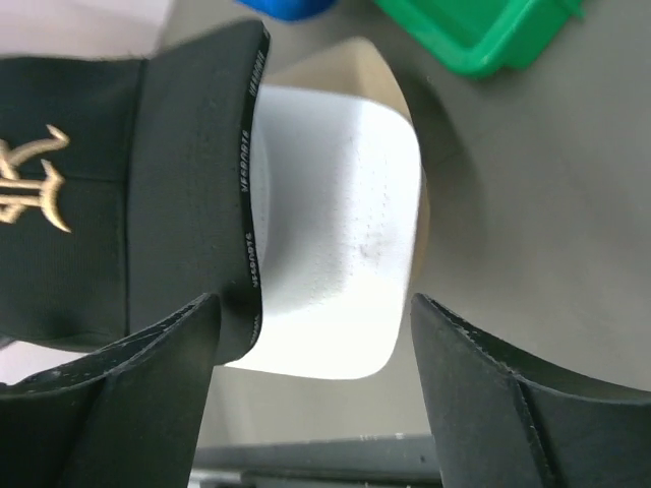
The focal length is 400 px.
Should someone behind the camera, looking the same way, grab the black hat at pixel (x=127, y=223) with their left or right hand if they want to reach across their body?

right

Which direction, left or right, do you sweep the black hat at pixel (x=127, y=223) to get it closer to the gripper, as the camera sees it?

right

